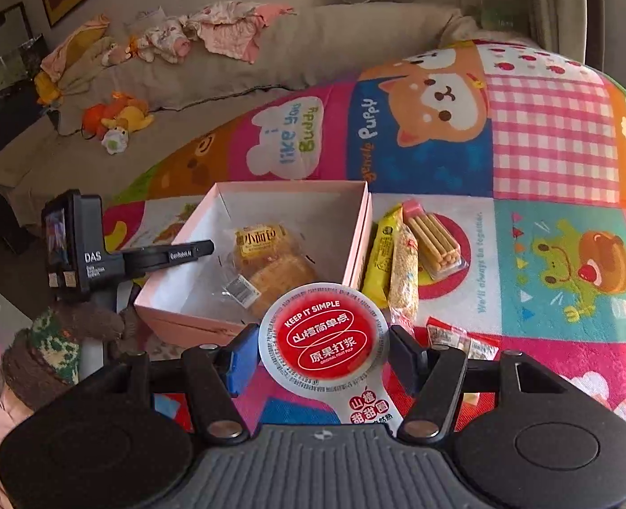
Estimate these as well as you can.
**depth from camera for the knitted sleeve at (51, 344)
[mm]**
The depth of the knitted sleeve at (51, 344) is 212mm.

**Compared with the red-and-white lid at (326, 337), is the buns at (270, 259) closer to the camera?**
No

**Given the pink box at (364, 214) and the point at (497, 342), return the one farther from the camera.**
Between the pink box at (364, 214) and the point at (497, 342), the one lying at greater depth is the pink box at (364, 214).

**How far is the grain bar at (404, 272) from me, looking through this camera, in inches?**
The distance between the lens and the grain bar at (404, 272) is 12in.

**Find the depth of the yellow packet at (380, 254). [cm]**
The yellow packet at (380, 254) lies at roughly 35cm from the camera.

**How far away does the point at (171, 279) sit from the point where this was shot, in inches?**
From the viewpoint of this photo, the point at (171, 279) is 13in away.

